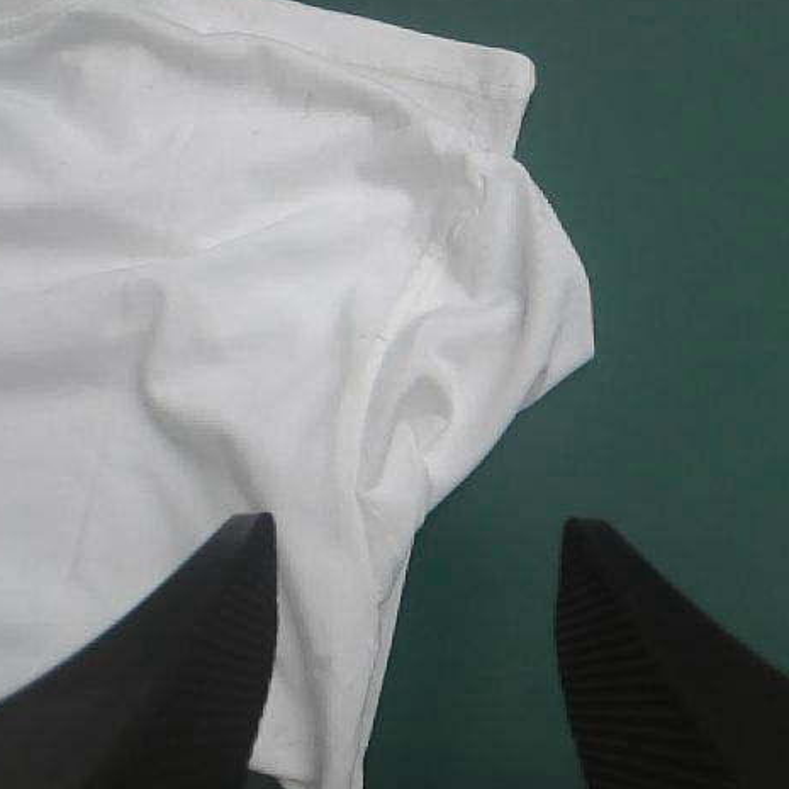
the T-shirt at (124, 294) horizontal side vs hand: left
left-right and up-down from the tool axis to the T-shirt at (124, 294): left 0.124 metres / down 0.030 metres
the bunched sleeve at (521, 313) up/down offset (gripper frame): down 0.036 metres
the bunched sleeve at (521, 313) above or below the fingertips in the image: above
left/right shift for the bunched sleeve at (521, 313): right 0.046 metres
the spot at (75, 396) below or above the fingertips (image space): above
